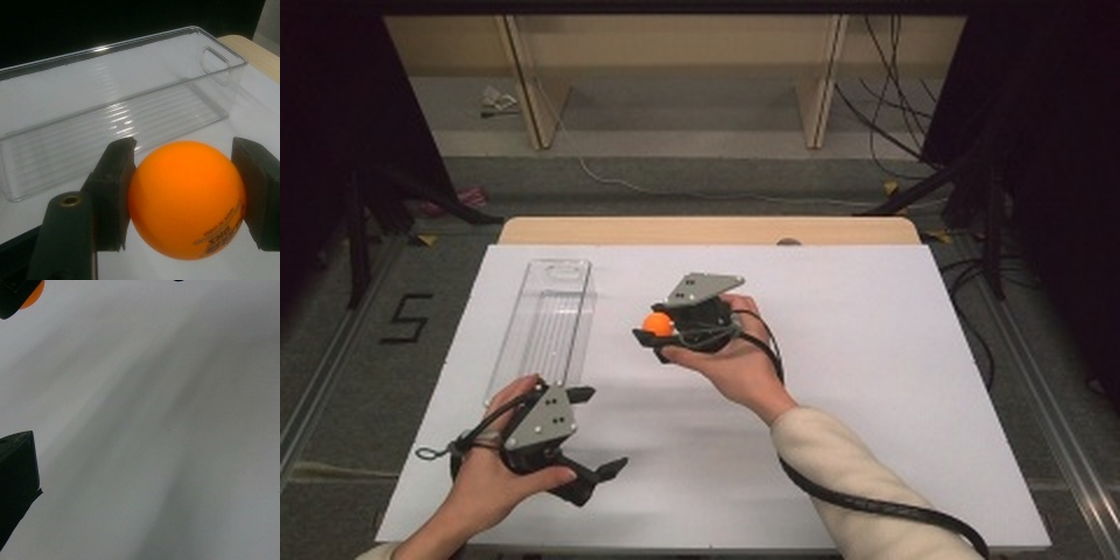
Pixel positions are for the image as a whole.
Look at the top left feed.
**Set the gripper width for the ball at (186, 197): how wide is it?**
~38 millimeters.

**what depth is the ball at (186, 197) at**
~74 millimeters.

